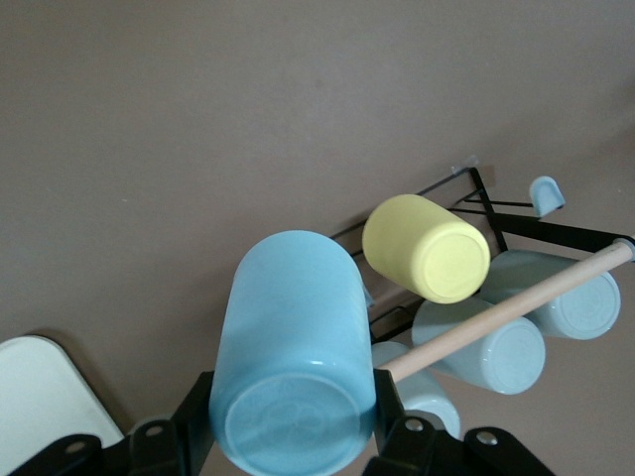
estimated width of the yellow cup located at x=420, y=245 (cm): 6
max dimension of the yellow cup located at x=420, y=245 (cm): 10
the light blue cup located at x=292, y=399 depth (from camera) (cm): 12
